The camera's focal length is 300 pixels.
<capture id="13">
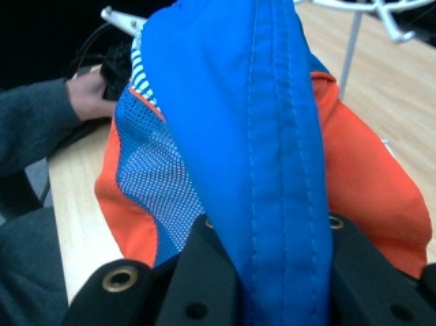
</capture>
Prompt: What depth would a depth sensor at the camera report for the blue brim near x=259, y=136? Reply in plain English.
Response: About 0.072m.

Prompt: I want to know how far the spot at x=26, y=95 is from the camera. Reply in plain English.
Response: About 0.366m.

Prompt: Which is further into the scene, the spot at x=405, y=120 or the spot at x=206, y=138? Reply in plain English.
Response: Probably the spot at x=405, y=120.

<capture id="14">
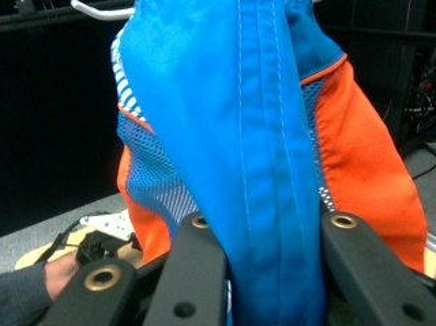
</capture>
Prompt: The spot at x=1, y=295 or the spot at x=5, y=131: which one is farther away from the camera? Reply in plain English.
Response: Looks like the spot at x=5, y=131.

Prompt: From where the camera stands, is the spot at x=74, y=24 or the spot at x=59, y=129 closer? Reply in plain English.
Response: The spot at x=74, y=24 is the nearer one.

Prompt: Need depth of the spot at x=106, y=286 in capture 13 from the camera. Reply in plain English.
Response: It's 0.061m away.

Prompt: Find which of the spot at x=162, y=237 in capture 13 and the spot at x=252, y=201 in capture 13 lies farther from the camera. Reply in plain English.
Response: That would be the spot at x=162, y=237 in capture 13.

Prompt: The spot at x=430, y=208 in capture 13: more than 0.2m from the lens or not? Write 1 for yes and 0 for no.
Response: 1

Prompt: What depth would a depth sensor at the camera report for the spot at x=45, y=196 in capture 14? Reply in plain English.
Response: I'd say 1.327m.

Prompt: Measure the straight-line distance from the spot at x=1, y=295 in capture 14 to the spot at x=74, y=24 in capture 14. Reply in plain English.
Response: approx 0.933m

